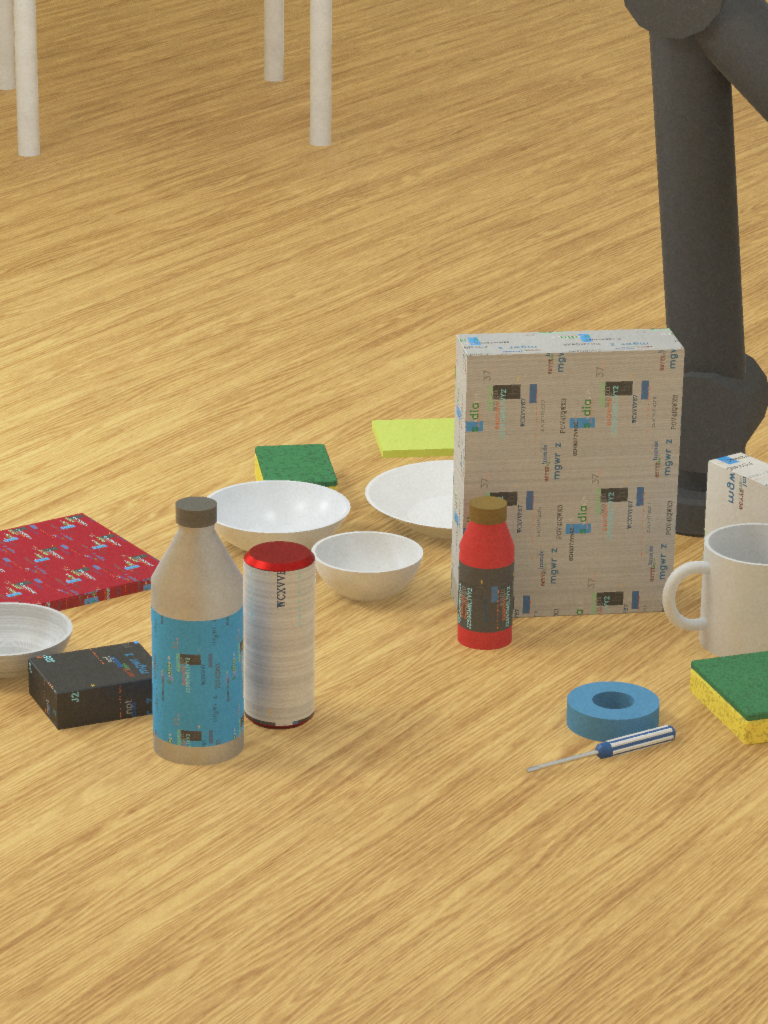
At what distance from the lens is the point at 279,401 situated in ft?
9.74

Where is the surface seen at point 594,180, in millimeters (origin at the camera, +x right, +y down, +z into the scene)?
(264, -416, 3786)

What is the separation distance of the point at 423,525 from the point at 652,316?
2.425 ft

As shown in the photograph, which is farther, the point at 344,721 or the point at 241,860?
the point at 344,721

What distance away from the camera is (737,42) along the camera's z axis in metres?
2.49

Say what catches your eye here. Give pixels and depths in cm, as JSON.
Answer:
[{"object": "tile", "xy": [414, 437], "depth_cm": 285.3}, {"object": "can", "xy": [279, 635], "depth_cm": 222.7}]

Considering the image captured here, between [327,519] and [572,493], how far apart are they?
28.1 cm

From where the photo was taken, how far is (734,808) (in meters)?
2.15

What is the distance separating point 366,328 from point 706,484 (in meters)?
0.65

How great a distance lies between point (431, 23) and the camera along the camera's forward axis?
4669 millimetres

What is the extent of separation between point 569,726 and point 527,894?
0.27 m

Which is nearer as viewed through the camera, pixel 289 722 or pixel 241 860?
pixel 241 860

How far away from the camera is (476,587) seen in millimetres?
2386

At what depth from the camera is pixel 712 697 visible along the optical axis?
2.29 metres

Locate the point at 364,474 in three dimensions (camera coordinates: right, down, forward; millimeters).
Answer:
(-18, -35, 2778)

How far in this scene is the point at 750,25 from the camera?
248.6 cm

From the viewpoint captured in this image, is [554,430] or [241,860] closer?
[241,860]

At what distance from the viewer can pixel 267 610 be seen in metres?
2.22
